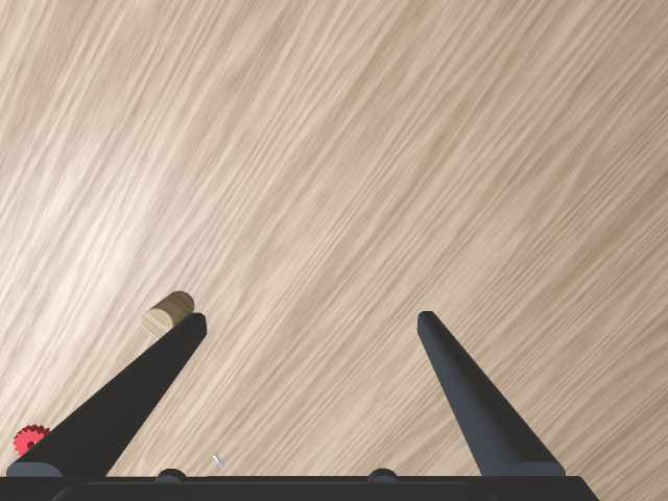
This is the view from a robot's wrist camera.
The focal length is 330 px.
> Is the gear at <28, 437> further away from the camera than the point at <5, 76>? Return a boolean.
true
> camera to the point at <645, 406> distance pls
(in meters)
0.336 meters
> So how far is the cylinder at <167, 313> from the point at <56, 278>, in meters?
0.136 meters
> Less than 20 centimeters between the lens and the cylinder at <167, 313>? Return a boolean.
false
